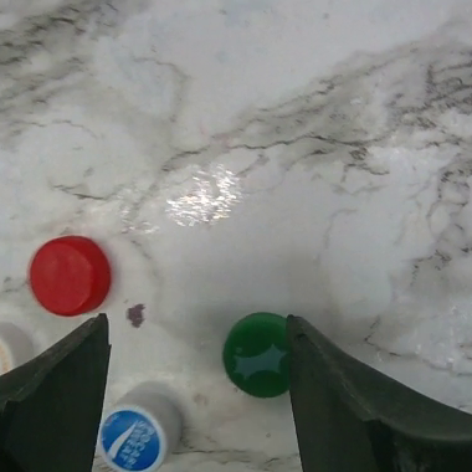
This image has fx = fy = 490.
<question>Suppose the blue-topped white cap at pixel (136, 432) slid a tiny bit left within the picture. Would its on-screen distance from the green cap at pixel (256, 354) grow?</question>
<answer>Yes.</answer>
<question>Does nudging the green cap at pixel (256, 354) toward the right edge of the picture mean closing in on the blue-topped white cap at pixel (136, 432) sideways?</question>
<answer>No.</answer>
<question>Which way does the red cap at pixel (71, 275) travel if it's shoved inward, toward the photo's middle, left or right?</question>
<answer>Right.</answer>
